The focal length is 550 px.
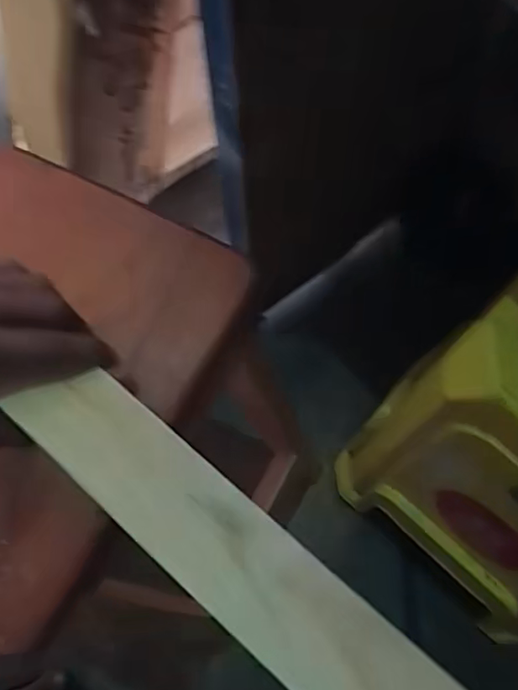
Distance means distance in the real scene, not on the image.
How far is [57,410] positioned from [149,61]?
454mm

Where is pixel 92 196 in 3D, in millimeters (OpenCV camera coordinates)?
(-130, -116, 465)

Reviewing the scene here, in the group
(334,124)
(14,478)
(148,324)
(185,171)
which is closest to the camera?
(14,478)

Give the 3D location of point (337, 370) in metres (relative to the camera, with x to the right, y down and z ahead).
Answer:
(0.129, 0.043, 0.892)

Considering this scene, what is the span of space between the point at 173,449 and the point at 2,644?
0.169 meters

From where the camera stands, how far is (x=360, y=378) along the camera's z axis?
34.88 inches

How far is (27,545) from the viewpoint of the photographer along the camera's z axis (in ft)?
1.202

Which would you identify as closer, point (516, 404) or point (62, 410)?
point (62, 410)

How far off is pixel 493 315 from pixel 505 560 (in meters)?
0.290

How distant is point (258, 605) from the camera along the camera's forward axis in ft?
0.931

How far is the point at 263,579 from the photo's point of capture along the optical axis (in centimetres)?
28.9

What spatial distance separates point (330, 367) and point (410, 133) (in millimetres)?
359

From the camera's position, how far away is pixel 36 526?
370mm

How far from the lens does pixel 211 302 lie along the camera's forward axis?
0.427 meters

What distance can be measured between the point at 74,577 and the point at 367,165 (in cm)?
69.1

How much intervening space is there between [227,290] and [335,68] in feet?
1.340

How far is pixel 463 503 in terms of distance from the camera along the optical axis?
552 mm

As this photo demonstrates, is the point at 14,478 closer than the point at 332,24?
Yes

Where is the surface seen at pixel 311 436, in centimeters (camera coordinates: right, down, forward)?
(9.1, 15.7, 92.6)

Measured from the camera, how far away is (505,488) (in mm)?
476

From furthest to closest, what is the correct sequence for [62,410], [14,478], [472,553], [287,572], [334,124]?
[334,124], [472,553], [14,478], [62,410], [287,572]

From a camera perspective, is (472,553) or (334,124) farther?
(334,124)

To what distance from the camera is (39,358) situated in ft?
1.121
